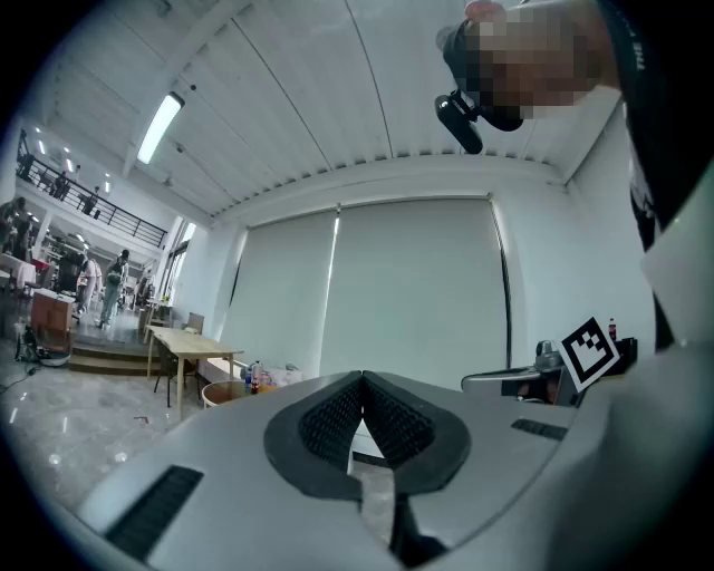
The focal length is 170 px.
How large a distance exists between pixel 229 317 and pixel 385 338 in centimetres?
233.9

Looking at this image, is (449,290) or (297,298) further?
(297,298)

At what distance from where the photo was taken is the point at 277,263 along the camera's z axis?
2085 mm

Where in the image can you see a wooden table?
[190, 348]

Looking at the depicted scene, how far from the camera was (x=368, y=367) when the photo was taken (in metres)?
1.420

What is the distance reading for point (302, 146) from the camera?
1435 mm

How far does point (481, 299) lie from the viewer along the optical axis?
126.4 centimetres

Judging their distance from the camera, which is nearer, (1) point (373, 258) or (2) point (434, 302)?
(2) point (434, 302)

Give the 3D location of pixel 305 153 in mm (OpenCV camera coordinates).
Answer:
(-595, -1469, 1524)

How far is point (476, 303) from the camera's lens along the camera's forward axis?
1.269 m

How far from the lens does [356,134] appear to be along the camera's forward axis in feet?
4.285

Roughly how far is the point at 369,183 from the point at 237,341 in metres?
2.685

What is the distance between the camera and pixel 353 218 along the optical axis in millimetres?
1858

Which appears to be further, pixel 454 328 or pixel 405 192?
pixel 405 192

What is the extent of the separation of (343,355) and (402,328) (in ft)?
1.979

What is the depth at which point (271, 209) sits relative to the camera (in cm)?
215.2

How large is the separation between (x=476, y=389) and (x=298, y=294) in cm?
188.9

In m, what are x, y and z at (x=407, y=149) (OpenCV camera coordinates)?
(0.499, -1.415, 1.427)
